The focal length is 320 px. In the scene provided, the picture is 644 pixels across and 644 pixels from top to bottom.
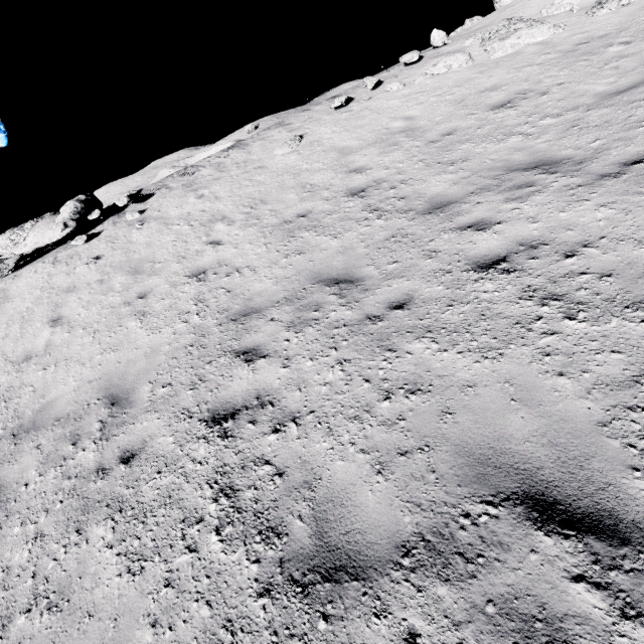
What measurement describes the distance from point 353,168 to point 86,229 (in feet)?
32.9

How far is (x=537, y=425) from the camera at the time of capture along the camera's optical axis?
2.71 m

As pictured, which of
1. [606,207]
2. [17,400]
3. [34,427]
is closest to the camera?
[606,207]

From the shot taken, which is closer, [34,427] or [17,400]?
[34,427]

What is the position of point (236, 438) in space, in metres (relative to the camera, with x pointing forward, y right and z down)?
(3.79, -1.00, 1.37)

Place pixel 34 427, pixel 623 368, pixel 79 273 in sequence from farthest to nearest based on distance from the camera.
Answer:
pixel 79 273 > pixel 34 427 > pixel 623 368

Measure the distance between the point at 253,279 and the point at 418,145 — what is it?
17.8 feet

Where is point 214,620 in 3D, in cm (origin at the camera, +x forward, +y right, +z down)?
(252, -84, 233)

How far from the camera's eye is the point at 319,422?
11.7 feet

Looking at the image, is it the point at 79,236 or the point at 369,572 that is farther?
the point at 79,236

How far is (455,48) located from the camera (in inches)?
454

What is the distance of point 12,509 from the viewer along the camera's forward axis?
166 inches

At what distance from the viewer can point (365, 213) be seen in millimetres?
6914

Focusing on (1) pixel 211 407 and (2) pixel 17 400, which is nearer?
(1) pixel 211 407

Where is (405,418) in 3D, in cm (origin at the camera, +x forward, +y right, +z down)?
(323, 83, 96)

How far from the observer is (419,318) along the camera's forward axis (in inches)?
164

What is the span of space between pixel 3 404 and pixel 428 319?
787 cm

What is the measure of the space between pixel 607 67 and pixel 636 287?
23.2ft

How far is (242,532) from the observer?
297cm

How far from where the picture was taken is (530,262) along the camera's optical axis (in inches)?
163

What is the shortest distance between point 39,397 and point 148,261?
12.6ft

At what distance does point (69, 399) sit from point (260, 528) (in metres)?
4.82

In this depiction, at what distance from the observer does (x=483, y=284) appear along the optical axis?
4203 mm
